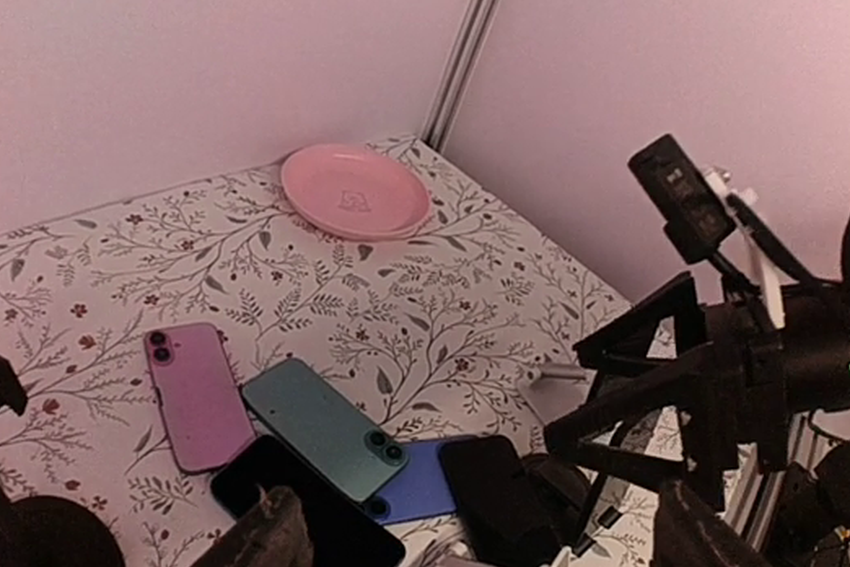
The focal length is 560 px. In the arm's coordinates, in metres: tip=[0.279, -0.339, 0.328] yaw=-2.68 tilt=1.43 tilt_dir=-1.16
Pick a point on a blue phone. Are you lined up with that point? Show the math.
Blue phone: at (416, 496)
Spot straight below the gripper: below the image
Offset right in the image ≈ 0.064 m
Offset up in the image ≈ 0.179 m
Image right, in the arm's axes = (cos(yaw), sin(yaw)) = (cos(-2.68), sin(-2.68)) = (-0.895, -0.445)
Image up, in the arm's axes = (-sin(yaw), cos(yaw)) = (0.445, -0.895)
Move = offset right * image right + offset up * image up = 0.064 * (-0.895, -0.445) + 0.179 * (0.445, -0.895) = (0.022, -0.189) m
Goal = tip + move = (0.279, -0.339) + (0.022, -0.189) = (0.301, -0.528) m
Length of the move = sqrt(0.022^2 + (-0.189)^2) = 0.190 m
Lined up (within 0.02 m)? 0.190 >= 0.02, so no
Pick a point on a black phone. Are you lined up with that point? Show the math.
Black phone: at (355, 549)
Spot straight below the gripper: below the image
Offset right in the image ≈ 0.022 m
Offset up in the image ≈ 0.118 m
Image right, in the arm's axes = (cos(yaw), sin(yaw)) = (cos(-2.68), sin(-2.68)) = (-0.895, -0.445)
Image up, in the arm's axes = (-sin(yaw), cos(yaw)) = (0.445, -0.895)
Move = offset right * image right + offset up * image up = 0.022 * (-0.895, -0.445) + 0.118 * (0.445, -0.895) = (0.033, -0.115) m
Goal = tip + move = (0.279, -0.339) + (0.033, -0.115) = (0.312, -0.454) m
Length of the move = sqrt(0.033^2 + (-0.115)^2) = 0.120 m
Lined up (within 0.02 m)? 0.120 >= 0.02, so no
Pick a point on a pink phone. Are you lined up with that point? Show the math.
Pink phone: at (210, 430)
Spot straight below the gripper: below the image
Offset right in the image ≈ -0.109 m
Offset up in the image ≈ 0.187 m
Image right, in the arm's axes = (cos(yaw), sin(yaw)) = (cos(-2.68), sin(-2.68)) = (-0.895, -0.445)
Image up, in the arm's axes = (-sin(yaw), cos(yaw)) = (0.445, -0.895)
Move = offset right * image right + offset up * image up = -0.109 * (-0.895, -0.445) + 0.187 * (0.445, -0.895) = (0.181, -0.119) m
Goal = tip + move = (0.279, -0.339) + (0.181, -0.119) = (0.460, -0.458) m
Length of the move = sqrt(0.181^2 + (-0.119)^2) = 0.217 m
Lined up (within 0.02 m)? 0.217 >= 0.02, so no
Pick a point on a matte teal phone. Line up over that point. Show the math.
Matte teal phone: at (293, 399)
Spot straight below the gripper: below the image
Offset right in the image ≈ -0.051 m
Offset up in the image ≈ 0.240 m
Image right, in the arm's axes = (cos(yaw), sin(yaw)) = (cos(-2.68), sin(-2.68)) = (-0.895, -0.445)
Image up, in the arm's axes = (-sin(yaw), cos(yaw)) = (0.445, -0.895)
Move = offset right * image right + offset up * image up = -0.051 * (-0.895, -0.445) + 0.240 * (0.445, -0.895) = (0.152, -0.192) m
Goal = tip + move = (0.279, -0.339) + (0.152, -0.192) = (0.431, -0.531) m
Length of the move = sqrt(0.152^2 + (-0.192)^2) = 0.245 m
Lined up before moving (within 0.02 m)? 0.245 >= 0.02, so no
